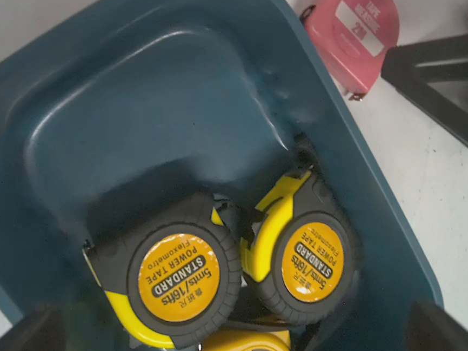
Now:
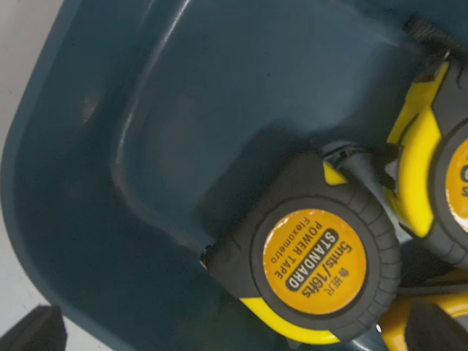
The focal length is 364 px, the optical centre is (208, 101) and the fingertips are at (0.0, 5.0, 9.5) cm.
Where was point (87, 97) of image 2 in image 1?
[42, 75]
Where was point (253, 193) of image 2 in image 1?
[147, 209]
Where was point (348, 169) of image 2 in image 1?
[224, 217]
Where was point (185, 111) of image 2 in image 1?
[115, 120]
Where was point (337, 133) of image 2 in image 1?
[223, 189]
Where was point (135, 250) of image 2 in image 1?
[23, 220]
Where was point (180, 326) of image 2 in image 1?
[46, 303]
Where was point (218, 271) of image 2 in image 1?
[99, 262]
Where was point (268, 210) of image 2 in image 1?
[162, 225]
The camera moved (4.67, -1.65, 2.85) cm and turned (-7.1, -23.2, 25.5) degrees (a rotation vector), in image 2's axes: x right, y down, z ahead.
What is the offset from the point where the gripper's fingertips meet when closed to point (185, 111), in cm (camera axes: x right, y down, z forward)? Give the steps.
Match in image 1: (115, 120)
Lens distortion: small
Without the rotation = (115, 120) rotated by (7.1, 23.2, -25.5) degrees = (267, 81)
Parallax in x = 267 - 185 = 82 px
Pixels from centre = 267 - 208 = 59 px
Depth = (focal length · move right - pixels from centre · move ahead) / parallax = (364 · 4.67 - 59 · 2.85) / 82 = (1699.88 - 168.15) / 82 = 1531.73 / 82 = 18.7 cm
Right of the camera = (x - centre x) · depth / focal length = (185 - 208) · 18.7 / 364 = -1.2 cm
Down from the camera = (y - centre y) · depth / focal length = (111 - 101) · 18.7 / 364 = 0.5 cm
From the fingertips = (right, down, depth) - fingertips = (-1.2, 0.5, 18.7) - (0.0, 5.0, 9.5) = (-1.2, -4.5, 9.2) cm
Would closing now pinch that exact spot? no
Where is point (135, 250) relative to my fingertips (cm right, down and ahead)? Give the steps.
Match in image 1: (23, 220)
Lens distortion: small
Without the rotation = (23, 220) rotated by (7.1, 23.2, -25.5) degrees = (233, 194)
Parallax in x = 233 - 135 = 98 px
Pixels from centre = 233 - 208 = 25 px
Depth = (focal length · move right - pixels from centre · move ahead) / parallax = (364 · 4.67 - 25 · 2.85) / 98 = (1699.88 - 71.25) / 98 = 1628.63 / 98 = 16.6 cm
Right of the camera ≈ -3.3 cm
Down from the camera ≈ 6.4 cm
From the fingertips = (right, down, depth) - fingertips = (-3.3, 6.4, 16.6) - (0.0, 5.0, 9.5) = (-3.3, 1.4, 7.1) cm
Would closing now pinch that exact spot? no
